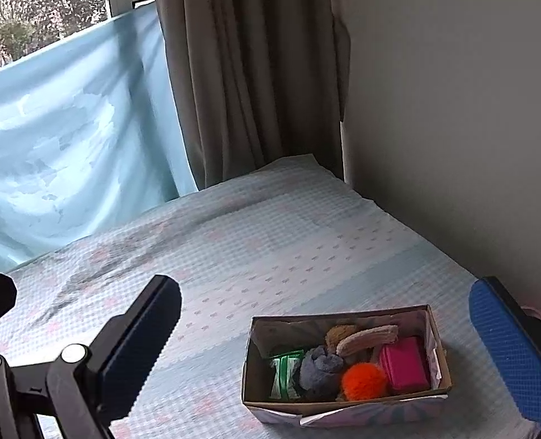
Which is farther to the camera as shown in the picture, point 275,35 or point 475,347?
point 275,35

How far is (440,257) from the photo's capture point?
2.354 ft

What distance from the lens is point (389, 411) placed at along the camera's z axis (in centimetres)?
43.0

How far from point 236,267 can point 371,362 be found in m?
0.399

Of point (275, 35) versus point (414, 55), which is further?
point (275, 35)

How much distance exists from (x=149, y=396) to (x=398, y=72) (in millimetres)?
933

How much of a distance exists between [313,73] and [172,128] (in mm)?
502

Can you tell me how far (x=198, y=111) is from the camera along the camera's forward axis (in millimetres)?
956

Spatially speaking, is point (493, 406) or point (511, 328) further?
point (493, 406)

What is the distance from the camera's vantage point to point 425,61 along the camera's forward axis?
2.238 ft

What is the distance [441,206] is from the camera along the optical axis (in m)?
0.825

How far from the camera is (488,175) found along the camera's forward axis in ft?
2.108

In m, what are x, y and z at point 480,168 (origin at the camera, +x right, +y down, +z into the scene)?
(0.462, -0.106, 0.658)

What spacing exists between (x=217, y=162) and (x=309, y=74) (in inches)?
16.04

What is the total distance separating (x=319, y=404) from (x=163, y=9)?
97.8 centimetres

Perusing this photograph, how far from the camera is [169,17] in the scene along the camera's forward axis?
0.805m

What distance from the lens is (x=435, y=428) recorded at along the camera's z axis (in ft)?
1.409

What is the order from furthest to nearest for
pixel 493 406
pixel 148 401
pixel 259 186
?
pixel 259 186, pixel 148 401, pixel 493 406

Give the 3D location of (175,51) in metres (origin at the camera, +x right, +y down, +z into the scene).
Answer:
(-0.280, -0.460, 0.863)

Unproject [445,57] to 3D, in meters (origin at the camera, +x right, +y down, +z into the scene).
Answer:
(0.376, -0.352, 0.623)

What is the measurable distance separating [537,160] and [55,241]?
4.873ft

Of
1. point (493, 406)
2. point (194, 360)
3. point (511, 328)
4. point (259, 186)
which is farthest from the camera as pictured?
point (259, 186)

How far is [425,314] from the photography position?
527 mm
